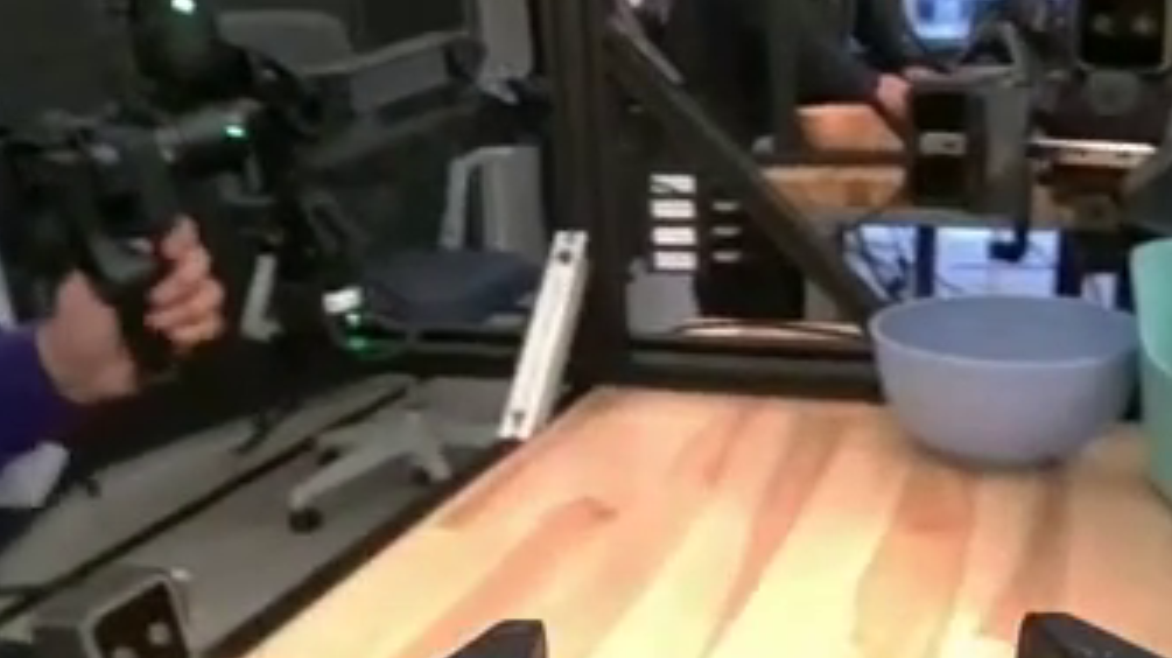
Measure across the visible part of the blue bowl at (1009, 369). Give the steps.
True size ~ 12.6 cm
Edges: (883, 383), (1131, 383)
Size in the image = 1131 - 883 = 248 px
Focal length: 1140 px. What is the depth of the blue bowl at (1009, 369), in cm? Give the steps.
Depth = focal length * true size / size in the image = 1140 * 12.6 / 248 = 57.9 cm
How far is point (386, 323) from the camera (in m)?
0.893
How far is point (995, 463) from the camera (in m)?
0.609
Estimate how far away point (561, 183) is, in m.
0.751
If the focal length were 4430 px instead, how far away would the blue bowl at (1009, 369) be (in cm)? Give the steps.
Depth = focal length * true size / size in the image = 4430 * 12.6 / 248 = 225.1 cm
